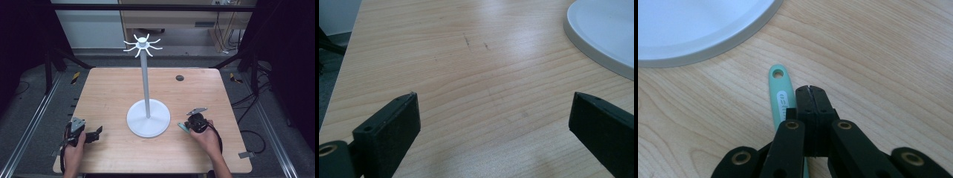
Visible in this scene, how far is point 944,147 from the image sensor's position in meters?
0.107

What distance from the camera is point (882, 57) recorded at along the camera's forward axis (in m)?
0.129

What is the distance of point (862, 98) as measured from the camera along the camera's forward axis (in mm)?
118

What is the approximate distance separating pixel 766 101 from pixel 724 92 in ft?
0.107

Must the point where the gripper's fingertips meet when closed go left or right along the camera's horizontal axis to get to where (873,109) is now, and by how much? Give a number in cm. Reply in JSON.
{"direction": "right", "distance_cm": 4.7}

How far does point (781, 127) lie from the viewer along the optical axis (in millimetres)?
68

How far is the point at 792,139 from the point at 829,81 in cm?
7.2

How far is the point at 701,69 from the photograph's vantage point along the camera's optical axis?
127 millimetres

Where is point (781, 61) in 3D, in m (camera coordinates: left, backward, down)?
(0.011, -0.129, -0.022)

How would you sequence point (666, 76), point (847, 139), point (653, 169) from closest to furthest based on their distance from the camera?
point (847, 139)
point (653, 169)
point (666, 76)

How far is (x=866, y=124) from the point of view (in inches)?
4.42

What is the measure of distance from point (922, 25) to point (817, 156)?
146 millimetres

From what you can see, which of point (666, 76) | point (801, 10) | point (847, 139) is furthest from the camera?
point (801, 10)

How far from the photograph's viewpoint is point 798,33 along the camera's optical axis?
0.137m

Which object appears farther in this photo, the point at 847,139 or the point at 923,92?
the point at 923,92

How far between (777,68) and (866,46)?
0.248ft

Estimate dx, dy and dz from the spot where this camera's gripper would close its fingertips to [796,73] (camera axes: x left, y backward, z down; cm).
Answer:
(0.8, -1.3, -1.8)

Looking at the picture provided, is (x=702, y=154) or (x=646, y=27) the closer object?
(x=702, y=154)

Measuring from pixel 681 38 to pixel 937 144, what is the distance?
0.200 meters

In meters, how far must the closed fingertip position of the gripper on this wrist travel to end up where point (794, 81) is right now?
0.019

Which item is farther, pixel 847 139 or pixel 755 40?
pixel 755 40

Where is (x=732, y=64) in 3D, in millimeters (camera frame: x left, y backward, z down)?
(50, -128, -20)

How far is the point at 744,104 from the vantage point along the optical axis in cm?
11.8

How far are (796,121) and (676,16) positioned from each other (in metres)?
0.137

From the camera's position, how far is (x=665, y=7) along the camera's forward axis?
0.445 ft

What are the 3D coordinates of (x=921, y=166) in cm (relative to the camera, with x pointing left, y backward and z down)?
(-4.0, -5.1, 2.5)

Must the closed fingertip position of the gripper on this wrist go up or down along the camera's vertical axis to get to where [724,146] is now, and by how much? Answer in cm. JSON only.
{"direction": "down", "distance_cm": 3.2}
